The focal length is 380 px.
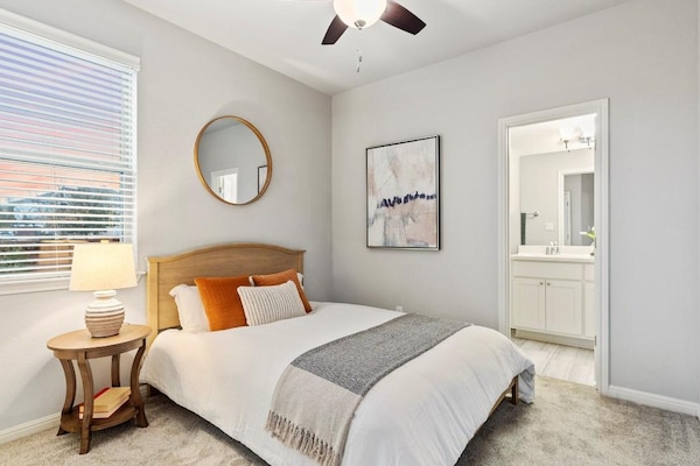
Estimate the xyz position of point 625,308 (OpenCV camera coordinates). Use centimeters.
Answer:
(194, 53, 269)

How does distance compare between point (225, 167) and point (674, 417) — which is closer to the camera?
point (674, 417)

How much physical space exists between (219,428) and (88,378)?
76cm

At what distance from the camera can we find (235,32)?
3004mm

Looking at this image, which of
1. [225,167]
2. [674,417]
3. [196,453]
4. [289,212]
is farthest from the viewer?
[289,212]

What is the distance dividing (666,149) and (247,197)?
3.19m

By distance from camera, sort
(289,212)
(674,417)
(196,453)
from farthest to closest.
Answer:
(289,212)
(674,417)
(196,453)

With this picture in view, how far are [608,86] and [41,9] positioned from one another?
3.77m

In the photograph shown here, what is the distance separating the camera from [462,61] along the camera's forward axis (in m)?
3.42

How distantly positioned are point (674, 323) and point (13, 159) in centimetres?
422

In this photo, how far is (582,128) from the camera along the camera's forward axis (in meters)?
4.33

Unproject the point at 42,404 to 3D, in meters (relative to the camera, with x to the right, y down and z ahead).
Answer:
(-1.85, 1.04, 2.25)

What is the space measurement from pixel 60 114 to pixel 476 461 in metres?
3.14

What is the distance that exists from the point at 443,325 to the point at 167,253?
210 centimetres

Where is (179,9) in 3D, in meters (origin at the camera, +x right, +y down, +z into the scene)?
(-1.24, -1.62, 2.71)

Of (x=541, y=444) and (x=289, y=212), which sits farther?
(x=289, y=212)

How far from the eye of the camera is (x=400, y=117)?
3831mm

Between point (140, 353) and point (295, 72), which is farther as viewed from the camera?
point (295, 72)

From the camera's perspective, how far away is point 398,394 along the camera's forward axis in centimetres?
160

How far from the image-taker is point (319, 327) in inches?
99.7

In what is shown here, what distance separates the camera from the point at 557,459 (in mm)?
1978

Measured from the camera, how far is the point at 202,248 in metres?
3.06

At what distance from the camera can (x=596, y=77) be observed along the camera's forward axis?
2784 mm
